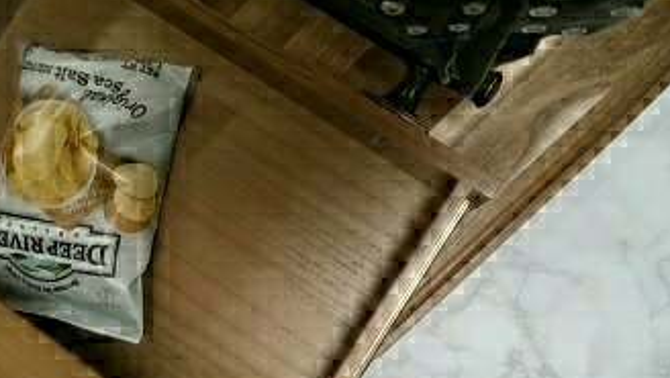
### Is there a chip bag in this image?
Yes.

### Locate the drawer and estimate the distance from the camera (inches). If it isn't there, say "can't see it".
column 280, row 248, 17 inches

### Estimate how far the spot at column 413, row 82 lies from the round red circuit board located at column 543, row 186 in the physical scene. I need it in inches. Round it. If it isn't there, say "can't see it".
can't see it

